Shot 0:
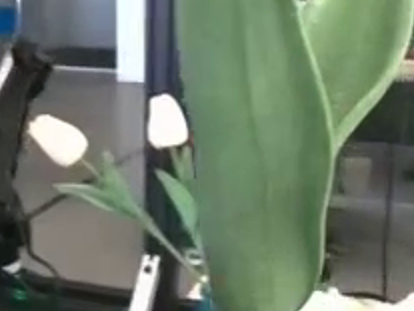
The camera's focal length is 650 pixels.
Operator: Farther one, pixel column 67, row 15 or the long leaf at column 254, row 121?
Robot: My answer is pixel column 67, row 15.
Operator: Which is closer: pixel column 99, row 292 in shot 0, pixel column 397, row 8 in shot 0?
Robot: Pixel column 397, row 8 in shot 0 is nearer the lens.
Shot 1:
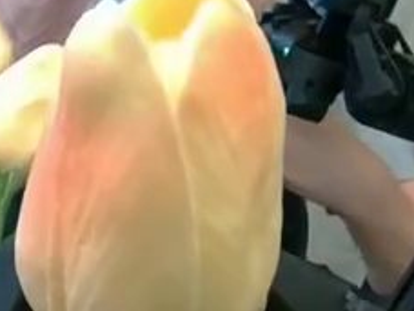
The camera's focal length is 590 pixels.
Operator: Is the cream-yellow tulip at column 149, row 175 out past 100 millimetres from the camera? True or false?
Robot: false
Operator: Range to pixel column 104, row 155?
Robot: That's 69 millimetres.
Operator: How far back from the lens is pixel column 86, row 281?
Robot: 71 millimetres.
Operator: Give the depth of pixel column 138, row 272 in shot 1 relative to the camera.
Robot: 71 millimetres.
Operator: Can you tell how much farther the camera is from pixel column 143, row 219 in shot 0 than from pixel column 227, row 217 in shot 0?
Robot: About 490 millimetres further away.
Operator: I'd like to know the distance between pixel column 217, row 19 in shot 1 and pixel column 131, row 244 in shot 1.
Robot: About 30 millimetres, straight-line.
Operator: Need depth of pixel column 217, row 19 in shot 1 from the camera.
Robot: I'd say 75 millimetres.
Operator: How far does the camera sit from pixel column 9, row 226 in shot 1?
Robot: The camera is 201 millimetres from pixel column 9, row 226 in shot 1.
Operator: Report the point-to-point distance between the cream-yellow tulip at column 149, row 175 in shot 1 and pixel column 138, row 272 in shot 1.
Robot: Best guess: 12 millimetres.
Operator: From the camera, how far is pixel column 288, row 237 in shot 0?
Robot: 89 millimetres or so.
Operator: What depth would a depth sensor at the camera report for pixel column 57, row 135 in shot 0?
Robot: It's roughly 523 millimetres from the lens.
